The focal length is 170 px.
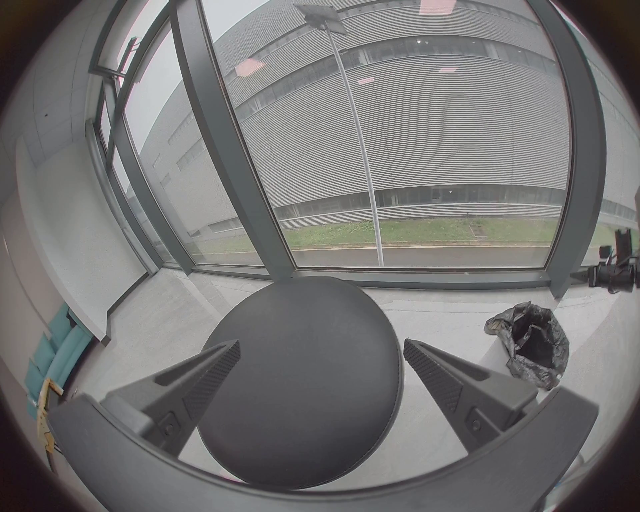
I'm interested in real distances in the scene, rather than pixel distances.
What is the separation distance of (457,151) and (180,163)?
1.34m

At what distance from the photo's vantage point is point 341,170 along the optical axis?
585mm

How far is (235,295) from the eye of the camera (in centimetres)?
99.4

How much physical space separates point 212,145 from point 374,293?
0.92 metres

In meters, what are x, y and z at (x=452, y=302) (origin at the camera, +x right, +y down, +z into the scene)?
(0.540, 0.187, 0.597)

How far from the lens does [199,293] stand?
1126 mm

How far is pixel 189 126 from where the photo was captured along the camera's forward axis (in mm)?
614

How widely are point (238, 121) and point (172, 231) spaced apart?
123.1cm

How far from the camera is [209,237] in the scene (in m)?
1.09

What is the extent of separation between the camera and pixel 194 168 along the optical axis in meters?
0.77

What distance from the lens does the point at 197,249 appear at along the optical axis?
1.27m

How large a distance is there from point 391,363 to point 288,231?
0.76 metres

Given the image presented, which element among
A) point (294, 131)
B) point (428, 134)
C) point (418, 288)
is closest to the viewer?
point (428, 134)

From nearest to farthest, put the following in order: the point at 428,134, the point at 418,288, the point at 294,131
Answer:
the point at 428,134 < the point at 294,131 < the point at 418,288

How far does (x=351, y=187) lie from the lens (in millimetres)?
612

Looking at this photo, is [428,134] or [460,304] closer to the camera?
[428,134]

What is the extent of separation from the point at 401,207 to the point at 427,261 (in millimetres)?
279

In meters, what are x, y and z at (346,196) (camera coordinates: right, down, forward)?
(0.098, -0.231, 0.642)

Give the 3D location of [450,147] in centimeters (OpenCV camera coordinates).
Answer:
(40.7, -34.2, 40.7)

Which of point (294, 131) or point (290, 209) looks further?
point (290, 209)

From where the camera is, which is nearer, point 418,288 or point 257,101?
point 257,101

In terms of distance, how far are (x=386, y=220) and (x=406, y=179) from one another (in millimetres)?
174

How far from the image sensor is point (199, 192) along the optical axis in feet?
2.85
